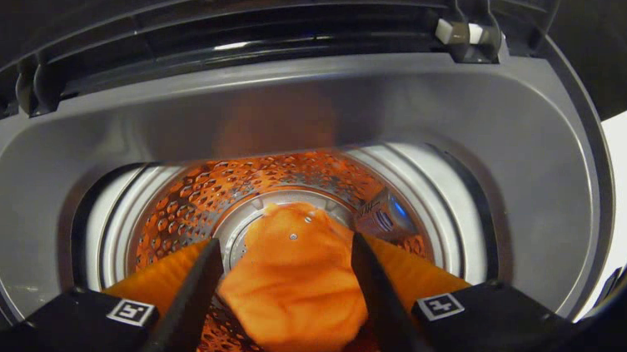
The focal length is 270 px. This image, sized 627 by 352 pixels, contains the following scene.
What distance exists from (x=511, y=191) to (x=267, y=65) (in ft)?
0.53

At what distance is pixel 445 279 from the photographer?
0.324 feet

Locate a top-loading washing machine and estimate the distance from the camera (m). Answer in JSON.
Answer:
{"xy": [495, 160], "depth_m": 0.138}

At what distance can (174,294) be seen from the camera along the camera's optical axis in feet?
0.29

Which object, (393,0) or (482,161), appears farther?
(482,161)

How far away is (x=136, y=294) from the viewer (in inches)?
3.20

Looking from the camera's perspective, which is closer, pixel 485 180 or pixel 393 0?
pixel 393 0

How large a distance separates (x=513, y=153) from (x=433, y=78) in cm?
7.4

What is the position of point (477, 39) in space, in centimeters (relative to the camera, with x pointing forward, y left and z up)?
(9.3, -7.8, 6.7)

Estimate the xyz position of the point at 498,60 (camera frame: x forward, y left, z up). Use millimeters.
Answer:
(96, -90, 57)

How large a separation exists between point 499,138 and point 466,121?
0.03m

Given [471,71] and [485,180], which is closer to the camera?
[471,71]

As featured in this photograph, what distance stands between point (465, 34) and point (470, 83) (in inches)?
1.04

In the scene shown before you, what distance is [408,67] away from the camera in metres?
0.10

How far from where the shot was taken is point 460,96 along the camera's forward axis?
0.11 m

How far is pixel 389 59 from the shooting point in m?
0.10

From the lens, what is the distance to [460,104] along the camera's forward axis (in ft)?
0.39

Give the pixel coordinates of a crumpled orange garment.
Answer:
(291, 293)

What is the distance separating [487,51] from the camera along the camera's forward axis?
97 millimetres
